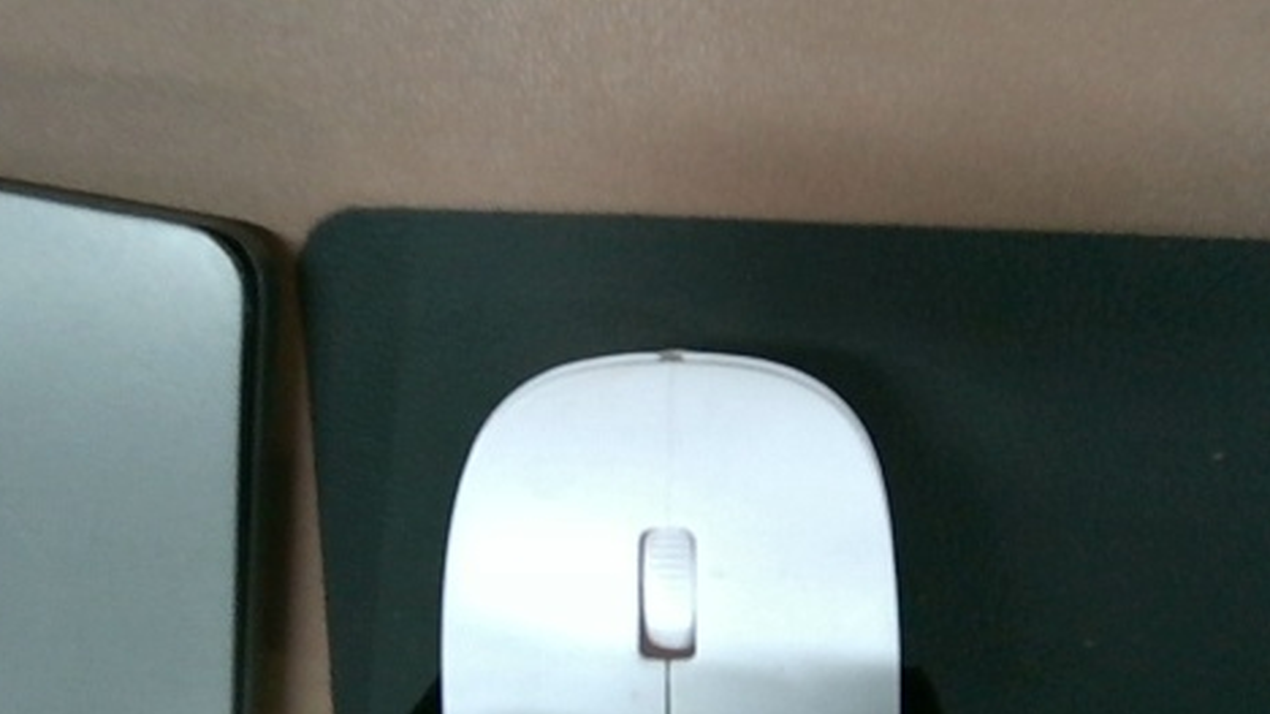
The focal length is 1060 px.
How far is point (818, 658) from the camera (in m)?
0.13
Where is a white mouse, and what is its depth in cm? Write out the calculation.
Position in the image: (671, 628)
Edge pixels: (443, 674), (896, 674)
Span in the image = 896 − 443 = 453 px
Physical span ≈ 5.6 cm
Depth = focal length × physical span / span in the image = 1060 × 5.6 / 453 = 13.1 cm
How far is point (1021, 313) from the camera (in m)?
0.16
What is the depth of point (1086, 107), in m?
0.15
